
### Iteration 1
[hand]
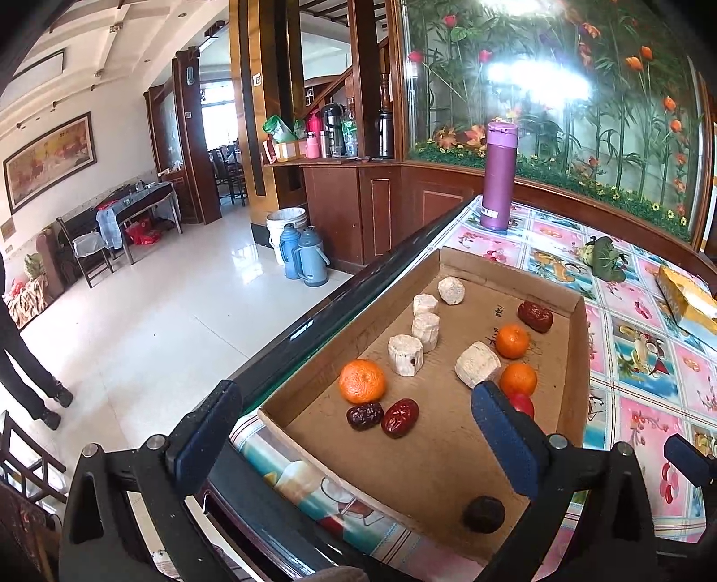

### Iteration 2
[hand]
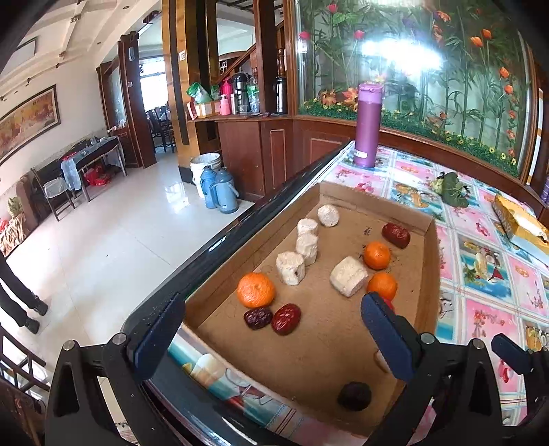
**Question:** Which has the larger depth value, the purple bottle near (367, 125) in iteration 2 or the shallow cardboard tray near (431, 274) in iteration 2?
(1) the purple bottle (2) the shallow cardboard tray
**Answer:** (1)

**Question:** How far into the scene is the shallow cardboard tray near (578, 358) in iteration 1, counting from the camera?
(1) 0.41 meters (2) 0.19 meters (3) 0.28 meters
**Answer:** (2)

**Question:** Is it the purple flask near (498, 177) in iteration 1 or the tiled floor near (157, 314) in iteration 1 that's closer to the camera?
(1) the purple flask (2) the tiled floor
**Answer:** (1)

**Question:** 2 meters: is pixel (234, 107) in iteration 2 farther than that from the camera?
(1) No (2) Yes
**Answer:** (1)

